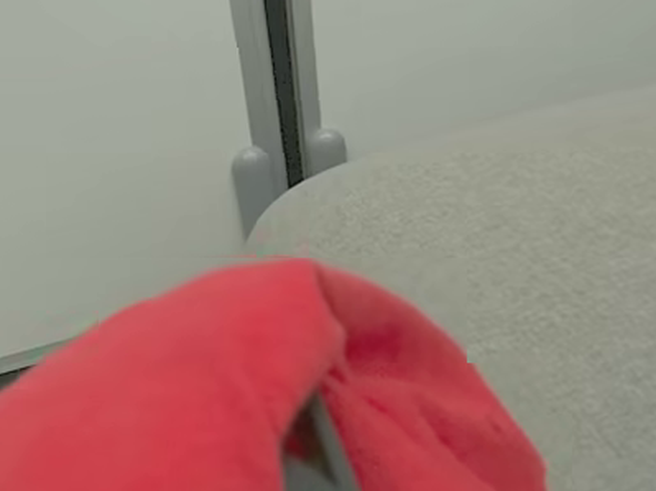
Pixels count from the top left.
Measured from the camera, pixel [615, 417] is 11.6 in away.
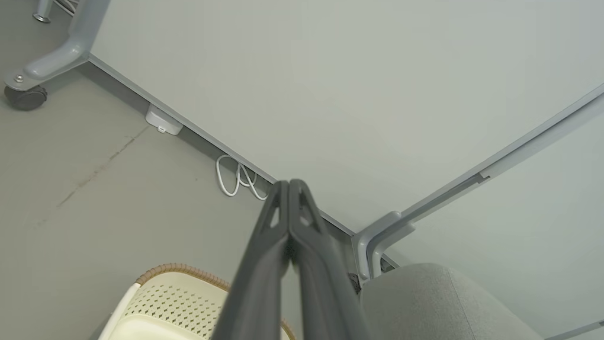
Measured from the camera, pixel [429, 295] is 23.8 in away.
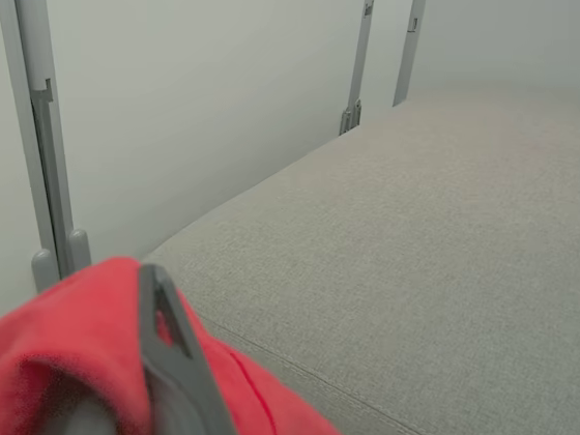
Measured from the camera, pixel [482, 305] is 20.4 in away.
